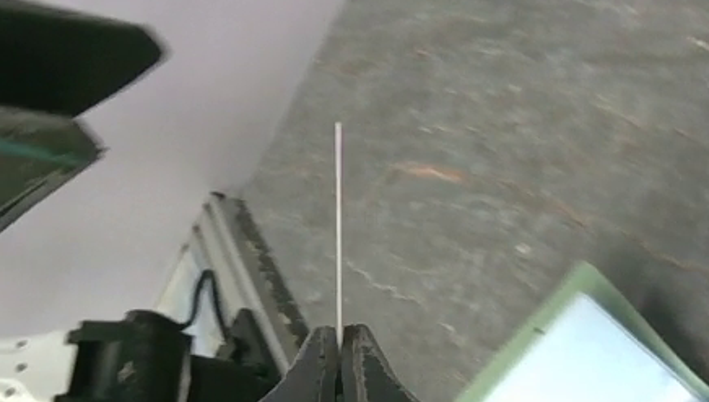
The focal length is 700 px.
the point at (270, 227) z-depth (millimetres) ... 649
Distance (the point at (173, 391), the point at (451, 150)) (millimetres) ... 249
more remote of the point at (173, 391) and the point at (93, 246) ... point at (93, 246)
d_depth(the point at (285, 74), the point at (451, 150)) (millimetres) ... 283
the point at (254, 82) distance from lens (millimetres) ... 747
